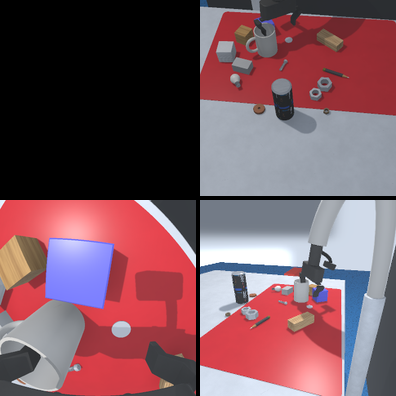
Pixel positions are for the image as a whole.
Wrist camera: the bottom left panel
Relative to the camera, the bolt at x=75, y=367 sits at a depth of 18.7 cm.
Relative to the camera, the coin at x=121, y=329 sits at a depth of 16.3 cm.
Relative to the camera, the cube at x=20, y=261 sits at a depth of 10.9 cm.
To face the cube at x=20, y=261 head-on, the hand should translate 7.2 cm left and 8.4 cm up.
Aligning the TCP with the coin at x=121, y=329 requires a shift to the right.
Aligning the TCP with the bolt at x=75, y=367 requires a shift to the left.
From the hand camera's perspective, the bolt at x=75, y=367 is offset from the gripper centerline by 8.0 cm down.
